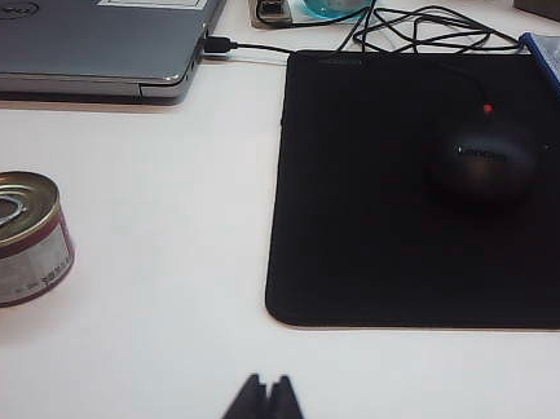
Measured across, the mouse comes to 5.9 cm.
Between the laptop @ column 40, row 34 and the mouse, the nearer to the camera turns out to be the mouse.
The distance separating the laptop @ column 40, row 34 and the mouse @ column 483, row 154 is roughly 35.0 cm.
